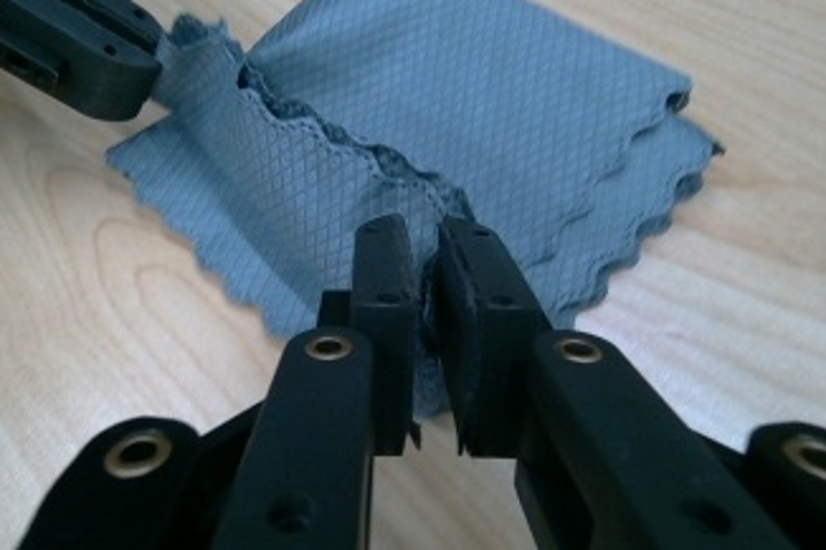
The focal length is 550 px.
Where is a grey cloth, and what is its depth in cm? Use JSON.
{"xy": [426, 102], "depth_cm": 14.6}
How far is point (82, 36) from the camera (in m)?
0.129
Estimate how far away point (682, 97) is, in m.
0.142
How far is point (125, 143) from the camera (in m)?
0.158
